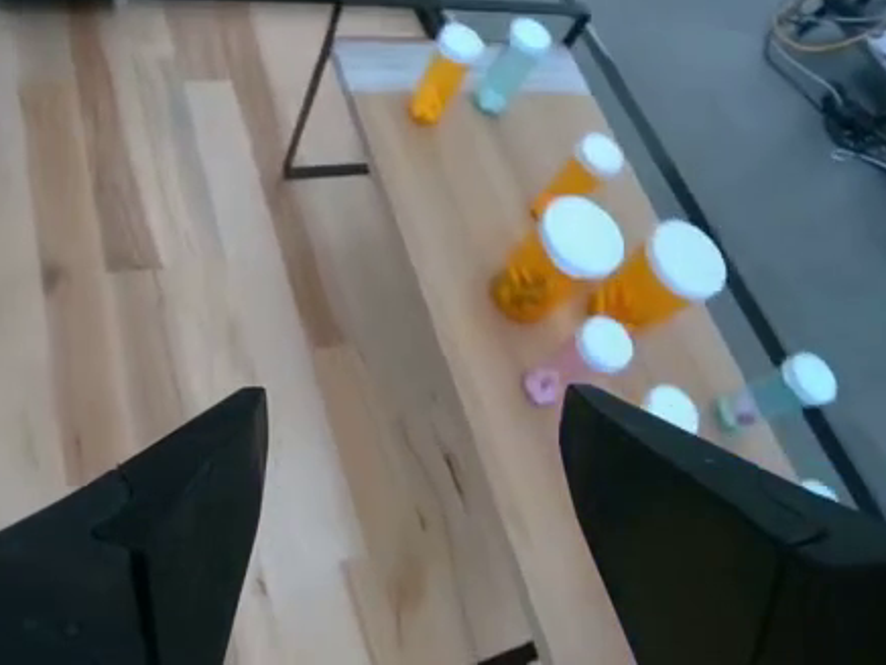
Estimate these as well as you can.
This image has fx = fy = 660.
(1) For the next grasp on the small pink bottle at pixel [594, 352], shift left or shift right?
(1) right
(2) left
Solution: (1) right
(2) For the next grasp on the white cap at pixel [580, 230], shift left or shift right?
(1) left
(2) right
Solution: (2) right
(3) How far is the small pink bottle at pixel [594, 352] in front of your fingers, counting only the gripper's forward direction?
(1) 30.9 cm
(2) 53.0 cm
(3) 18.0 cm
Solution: (3) 18.0 cm
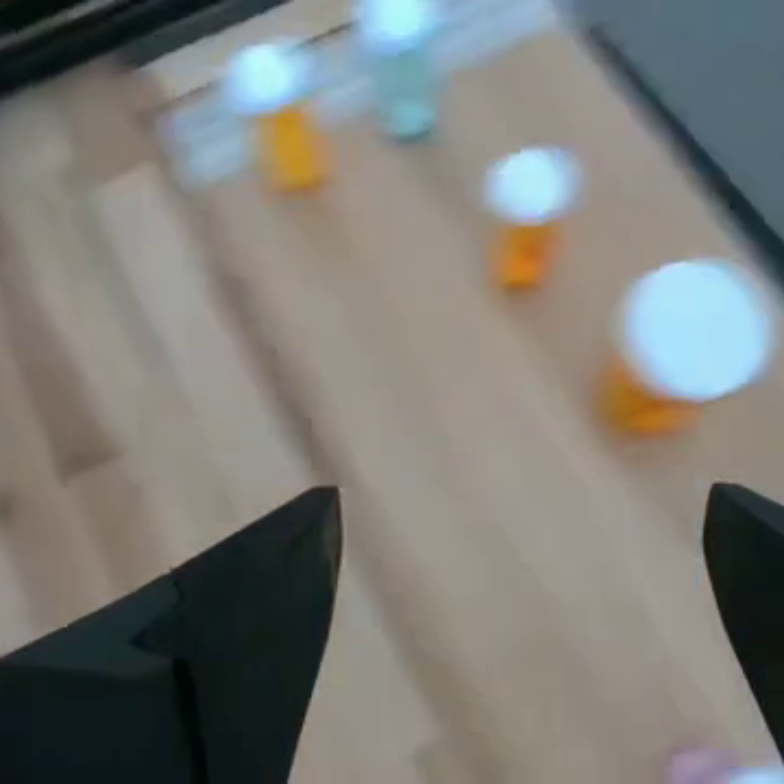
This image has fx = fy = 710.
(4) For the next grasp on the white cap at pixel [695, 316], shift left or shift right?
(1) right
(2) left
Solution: (1) right
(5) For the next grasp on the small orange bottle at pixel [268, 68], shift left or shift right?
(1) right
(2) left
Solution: (2) left
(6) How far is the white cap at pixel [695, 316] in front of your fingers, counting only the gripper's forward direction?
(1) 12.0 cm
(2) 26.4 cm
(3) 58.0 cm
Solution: (1) 12.0 cm
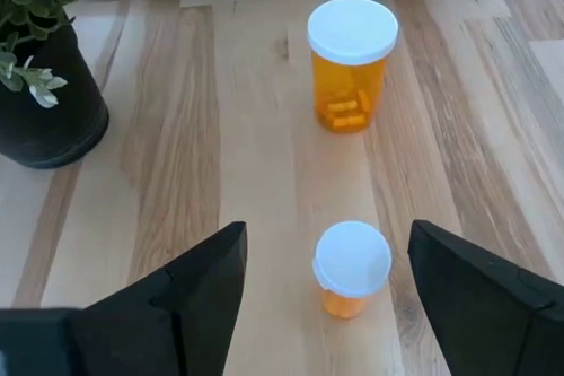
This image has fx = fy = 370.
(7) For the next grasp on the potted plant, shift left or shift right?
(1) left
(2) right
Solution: (1) left
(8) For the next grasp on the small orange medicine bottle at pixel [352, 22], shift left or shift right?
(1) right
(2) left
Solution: (1) right
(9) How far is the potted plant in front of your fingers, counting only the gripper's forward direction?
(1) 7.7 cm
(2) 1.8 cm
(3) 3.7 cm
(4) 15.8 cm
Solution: (3) 3.7 cm
